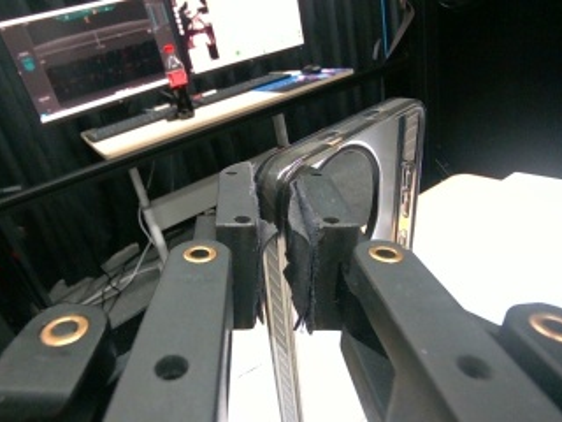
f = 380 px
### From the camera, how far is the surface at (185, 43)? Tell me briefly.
Depth: 1.54 meters.

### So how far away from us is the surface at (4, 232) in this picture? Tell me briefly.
That's 1.15 meters.

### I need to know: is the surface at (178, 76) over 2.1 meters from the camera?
no

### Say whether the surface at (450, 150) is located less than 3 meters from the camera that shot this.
yes

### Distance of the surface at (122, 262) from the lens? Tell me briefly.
It's about 2.04 meters away.

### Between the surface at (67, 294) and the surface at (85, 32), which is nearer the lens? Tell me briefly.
The surface at (85, 32) is closer.

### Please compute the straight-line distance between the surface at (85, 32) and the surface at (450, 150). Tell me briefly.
About 1.49 meters apart.

